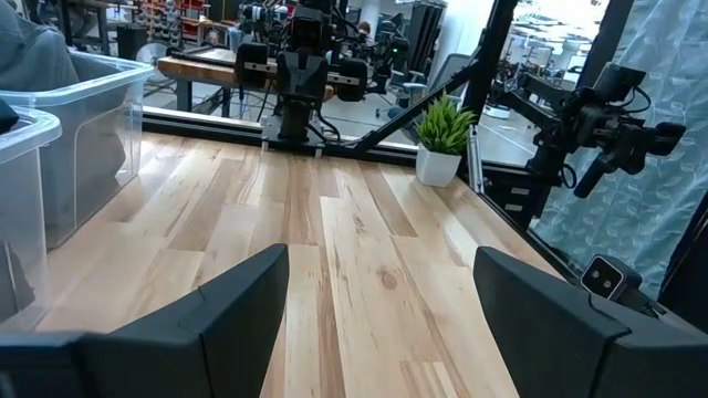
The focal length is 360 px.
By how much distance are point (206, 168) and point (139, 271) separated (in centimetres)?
27.5

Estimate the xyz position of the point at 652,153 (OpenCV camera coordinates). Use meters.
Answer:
(0.572, -0.095, 0.685)

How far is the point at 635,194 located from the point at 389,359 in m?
2.528

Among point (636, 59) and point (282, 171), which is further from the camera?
point (636, 59)

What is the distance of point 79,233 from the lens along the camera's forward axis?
36.8cm

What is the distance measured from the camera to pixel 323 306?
340 mm

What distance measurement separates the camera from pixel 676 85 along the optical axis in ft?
6.421

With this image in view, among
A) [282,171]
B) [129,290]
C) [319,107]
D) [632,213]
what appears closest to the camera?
[129,290]

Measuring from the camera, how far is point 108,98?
0.381 metres

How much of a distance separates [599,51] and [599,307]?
10.050ft

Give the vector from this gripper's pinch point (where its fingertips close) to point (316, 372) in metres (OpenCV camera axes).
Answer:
(-0.040, 0.112, 0.165)

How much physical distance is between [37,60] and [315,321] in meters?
0.352

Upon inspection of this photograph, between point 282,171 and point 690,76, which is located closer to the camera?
point 282,171

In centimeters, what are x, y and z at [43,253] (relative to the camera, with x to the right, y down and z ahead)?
(-22.3, 3.7, 25.3)

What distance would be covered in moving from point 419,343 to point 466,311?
8.0 cm

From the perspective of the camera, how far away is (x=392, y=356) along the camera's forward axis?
0.302 metres

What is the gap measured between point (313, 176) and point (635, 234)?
235.9 centimetres

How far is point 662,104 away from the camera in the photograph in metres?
2.028

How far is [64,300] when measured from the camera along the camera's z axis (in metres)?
0.287

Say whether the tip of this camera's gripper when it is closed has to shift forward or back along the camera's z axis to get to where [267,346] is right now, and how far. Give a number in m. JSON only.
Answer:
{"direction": "back", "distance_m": 0.023}

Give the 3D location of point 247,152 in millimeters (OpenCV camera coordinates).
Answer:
(-209, -96, 687)

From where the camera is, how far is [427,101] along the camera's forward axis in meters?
0.729

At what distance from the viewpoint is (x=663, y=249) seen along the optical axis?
2013 mm

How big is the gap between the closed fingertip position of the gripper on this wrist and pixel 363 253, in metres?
0.330

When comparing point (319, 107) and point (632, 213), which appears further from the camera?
point (632, 213)

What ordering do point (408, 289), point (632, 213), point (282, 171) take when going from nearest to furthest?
point (408, 289)
point (282, 171)
point (632, 213)

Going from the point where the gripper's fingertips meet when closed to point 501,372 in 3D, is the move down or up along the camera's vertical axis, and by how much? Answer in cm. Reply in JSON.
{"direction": "down", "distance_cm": 12.9}
